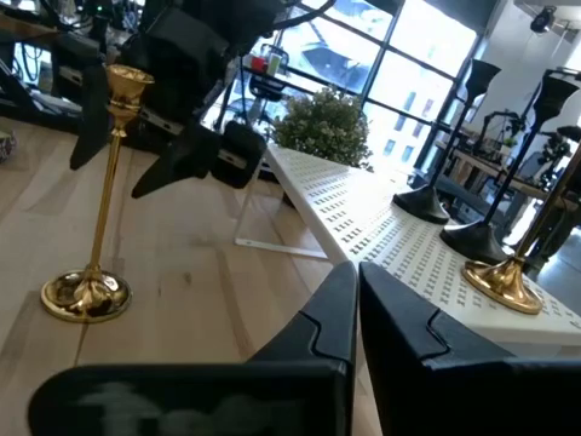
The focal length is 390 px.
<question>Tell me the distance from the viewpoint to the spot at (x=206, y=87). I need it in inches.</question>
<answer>12.7</answer>
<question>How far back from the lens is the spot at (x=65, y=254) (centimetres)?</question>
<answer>38.3</answer>
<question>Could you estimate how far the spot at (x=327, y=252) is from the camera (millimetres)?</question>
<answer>277</answer>
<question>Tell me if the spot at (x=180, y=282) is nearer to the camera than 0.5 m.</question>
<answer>Yes.</answer>
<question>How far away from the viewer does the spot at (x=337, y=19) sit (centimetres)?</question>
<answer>348.1</answer>
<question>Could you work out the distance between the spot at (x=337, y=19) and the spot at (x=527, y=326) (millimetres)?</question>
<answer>3717</answer>
